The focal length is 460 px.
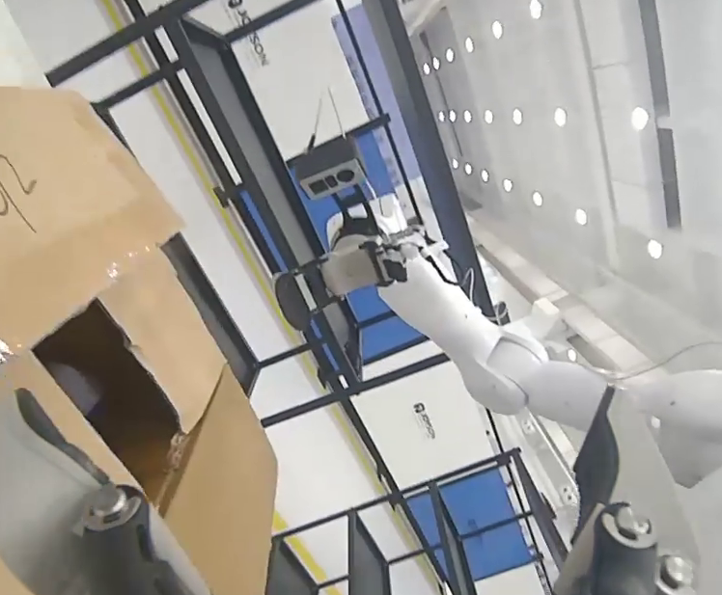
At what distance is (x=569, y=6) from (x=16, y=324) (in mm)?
6399

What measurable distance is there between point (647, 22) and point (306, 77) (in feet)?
12.595

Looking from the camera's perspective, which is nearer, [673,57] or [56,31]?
[56,31]

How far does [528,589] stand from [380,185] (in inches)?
144.57

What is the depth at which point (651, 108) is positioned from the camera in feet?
16.100

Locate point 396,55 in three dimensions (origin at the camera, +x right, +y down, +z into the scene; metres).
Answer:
(0.061, -0.414, 0.856)

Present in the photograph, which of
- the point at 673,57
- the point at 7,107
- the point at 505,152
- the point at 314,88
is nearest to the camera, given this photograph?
the point at 7,107

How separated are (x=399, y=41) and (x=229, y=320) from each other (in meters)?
0.877

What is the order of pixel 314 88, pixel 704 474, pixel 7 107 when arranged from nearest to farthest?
pixel 7 107, pixel 704 474, pixel 314 88

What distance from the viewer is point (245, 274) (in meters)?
3.058

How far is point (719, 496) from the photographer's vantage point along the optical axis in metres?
0.350

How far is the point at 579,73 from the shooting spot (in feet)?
17.741

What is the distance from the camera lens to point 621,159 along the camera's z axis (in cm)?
534.9

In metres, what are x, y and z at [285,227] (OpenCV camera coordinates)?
(-0.154, -0.141, 0.982)

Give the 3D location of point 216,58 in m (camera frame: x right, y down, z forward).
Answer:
(-0.302, -0.498, 1.051)

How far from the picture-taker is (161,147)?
8.800ft

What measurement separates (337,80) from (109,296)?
2917 mm

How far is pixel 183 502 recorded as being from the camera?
0.273 metres

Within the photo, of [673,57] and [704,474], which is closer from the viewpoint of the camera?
[704,474]

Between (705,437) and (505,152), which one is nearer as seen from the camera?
(705,437)

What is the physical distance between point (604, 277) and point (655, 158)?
5.138ft

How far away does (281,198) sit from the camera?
3.666ft

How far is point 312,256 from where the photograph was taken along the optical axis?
3.910ft
